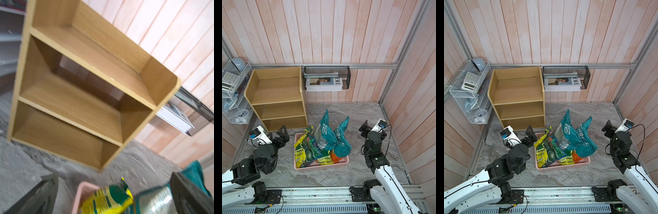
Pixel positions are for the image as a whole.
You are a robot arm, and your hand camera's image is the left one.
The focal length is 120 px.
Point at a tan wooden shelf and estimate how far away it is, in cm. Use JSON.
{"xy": [79, 103], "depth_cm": 38.9}
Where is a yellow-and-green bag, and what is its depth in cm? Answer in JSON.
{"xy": [106, 201], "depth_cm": 27.6}
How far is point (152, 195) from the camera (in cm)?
28.5
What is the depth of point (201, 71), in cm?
56.8
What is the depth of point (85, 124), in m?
0.34
